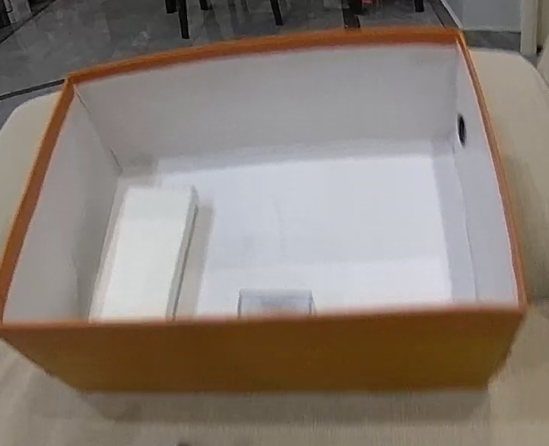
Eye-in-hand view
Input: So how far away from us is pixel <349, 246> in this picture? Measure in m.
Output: 0.410 m
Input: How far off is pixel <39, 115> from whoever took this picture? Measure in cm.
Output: 60.9 cm
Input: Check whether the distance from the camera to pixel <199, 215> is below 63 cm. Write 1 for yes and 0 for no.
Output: 1
